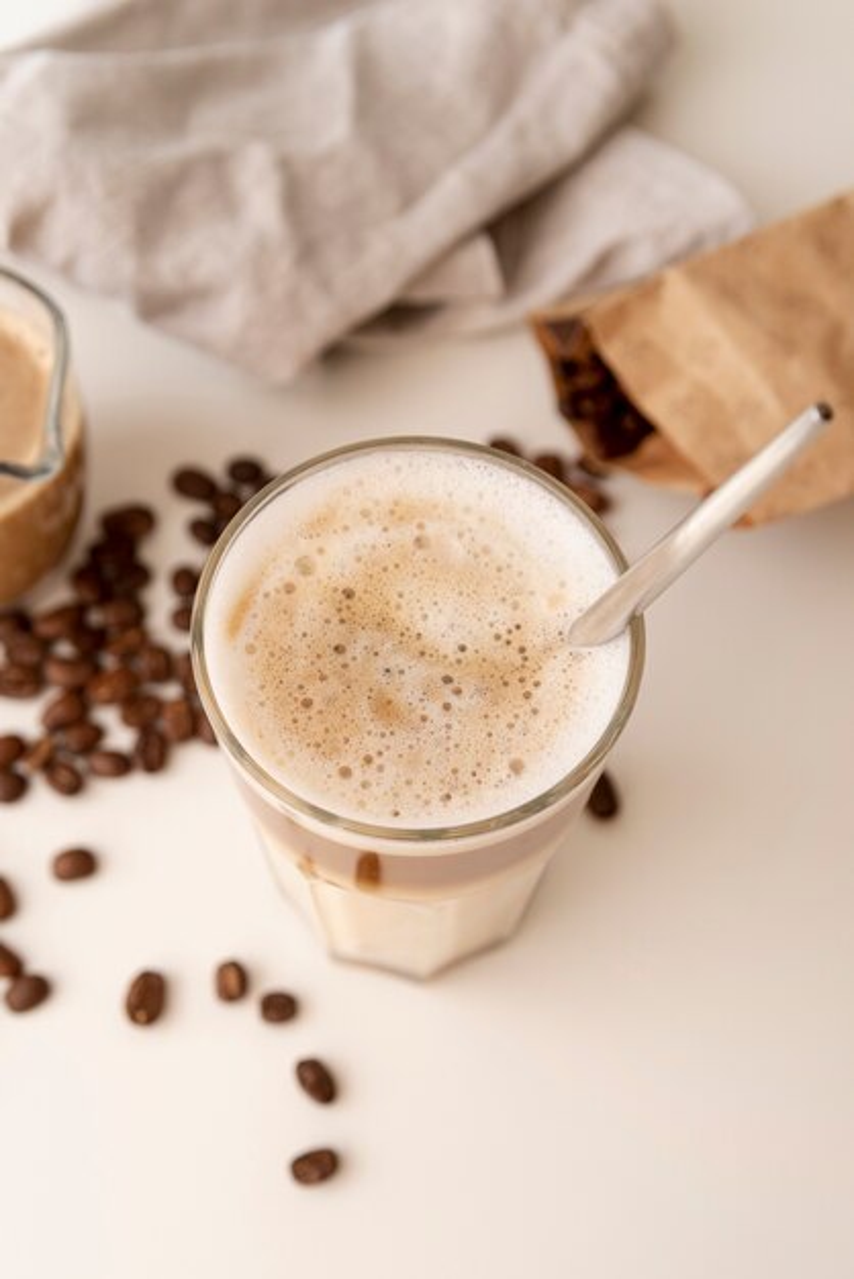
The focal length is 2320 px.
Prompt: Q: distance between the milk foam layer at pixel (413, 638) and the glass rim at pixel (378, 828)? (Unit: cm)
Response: 4.7 cm.

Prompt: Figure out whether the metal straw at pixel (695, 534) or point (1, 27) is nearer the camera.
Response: The metal straw at pixel (695, 534).

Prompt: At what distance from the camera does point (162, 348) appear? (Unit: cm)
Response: 61.4 cm.

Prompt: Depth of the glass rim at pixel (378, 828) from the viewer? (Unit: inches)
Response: 17.1 in.

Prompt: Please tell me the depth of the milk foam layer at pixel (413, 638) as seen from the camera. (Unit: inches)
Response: 18.3 in.

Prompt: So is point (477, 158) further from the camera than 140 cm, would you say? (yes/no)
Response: No.

